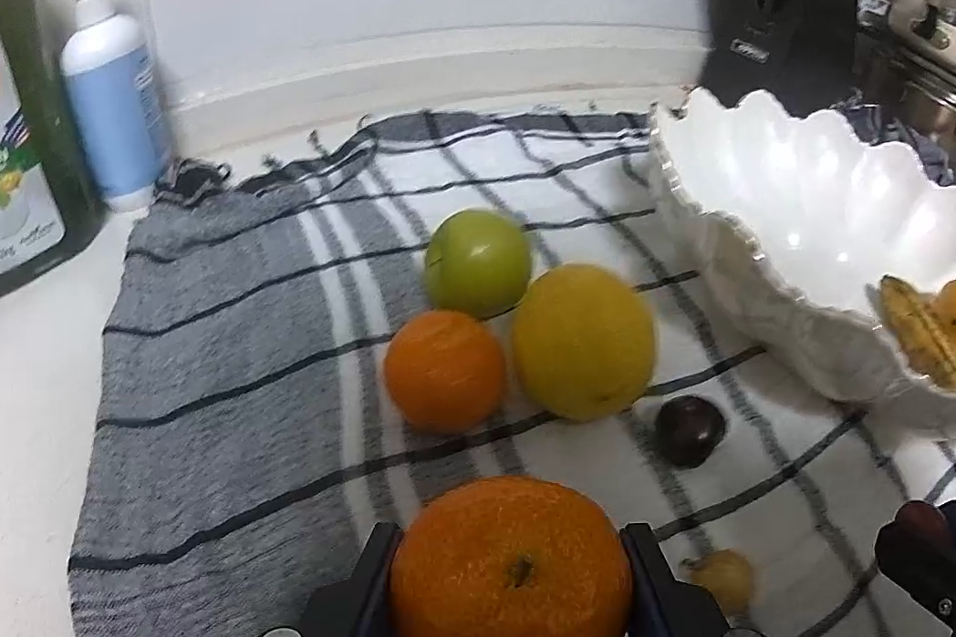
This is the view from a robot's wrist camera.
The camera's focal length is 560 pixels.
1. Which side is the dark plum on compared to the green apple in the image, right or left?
right
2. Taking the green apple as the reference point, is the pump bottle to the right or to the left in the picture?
left
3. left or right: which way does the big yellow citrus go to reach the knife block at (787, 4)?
right
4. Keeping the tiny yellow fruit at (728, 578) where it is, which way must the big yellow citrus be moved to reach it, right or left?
right
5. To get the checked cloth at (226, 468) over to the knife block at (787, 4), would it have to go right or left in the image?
right
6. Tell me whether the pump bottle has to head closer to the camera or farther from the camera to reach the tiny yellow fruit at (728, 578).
closer
